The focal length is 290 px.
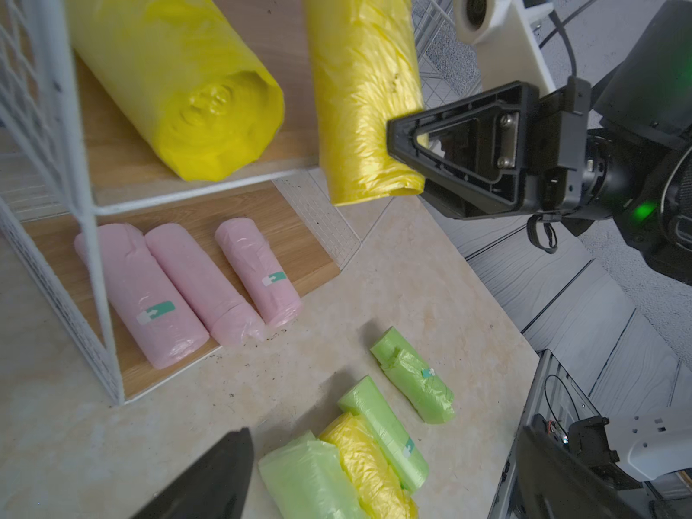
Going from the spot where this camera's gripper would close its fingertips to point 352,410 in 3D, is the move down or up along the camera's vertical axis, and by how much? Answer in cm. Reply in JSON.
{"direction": "down", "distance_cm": 11.0}

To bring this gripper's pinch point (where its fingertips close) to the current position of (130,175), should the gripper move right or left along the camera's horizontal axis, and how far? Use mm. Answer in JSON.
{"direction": "left", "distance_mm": 89}

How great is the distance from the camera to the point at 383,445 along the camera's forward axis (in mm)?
319

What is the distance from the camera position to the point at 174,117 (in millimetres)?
113

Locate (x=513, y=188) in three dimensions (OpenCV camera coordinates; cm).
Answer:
(9.1, -3.5, 14.9)

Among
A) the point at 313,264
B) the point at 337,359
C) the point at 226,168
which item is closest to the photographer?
the point at 226,168

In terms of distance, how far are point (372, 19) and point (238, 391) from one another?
324mm

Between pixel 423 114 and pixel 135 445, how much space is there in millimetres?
329

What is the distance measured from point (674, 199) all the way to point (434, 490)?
0.386 meters

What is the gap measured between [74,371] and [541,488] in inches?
13.77

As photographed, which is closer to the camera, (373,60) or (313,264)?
(373,60)

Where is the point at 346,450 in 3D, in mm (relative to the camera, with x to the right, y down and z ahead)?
(1, 187, 295)

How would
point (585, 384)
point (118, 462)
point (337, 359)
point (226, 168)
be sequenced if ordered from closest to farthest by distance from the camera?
point (226, 168)
point (118, 462)
point (337, 359)
point (585, 384)

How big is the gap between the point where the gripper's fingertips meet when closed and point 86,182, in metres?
0.120

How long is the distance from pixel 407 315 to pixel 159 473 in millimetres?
370

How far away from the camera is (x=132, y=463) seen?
25.5 cm

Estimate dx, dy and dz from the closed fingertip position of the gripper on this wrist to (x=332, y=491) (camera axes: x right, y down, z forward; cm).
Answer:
(-2.2, 14.0, 16.2)

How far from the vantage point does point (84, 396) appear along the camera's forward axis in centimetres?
26.6

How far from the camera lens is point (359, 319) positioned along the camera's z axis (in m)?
0.447

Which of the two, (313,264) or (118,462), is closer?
(118,462)

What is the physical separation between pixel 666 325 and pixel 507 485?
464 mm

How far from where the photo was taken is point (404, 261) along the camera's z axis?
22.64 inches

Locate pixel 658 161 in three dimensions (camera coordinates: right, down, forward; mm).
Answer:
(211, -63, 178)

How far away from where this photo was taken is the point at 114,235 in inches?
11.42

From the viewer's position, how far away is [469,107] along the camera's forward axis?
0.497 feet

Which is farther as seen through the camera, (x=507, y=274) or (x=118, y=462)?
(x=507, y=274)

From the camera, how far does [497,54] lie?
17.8 centimetres
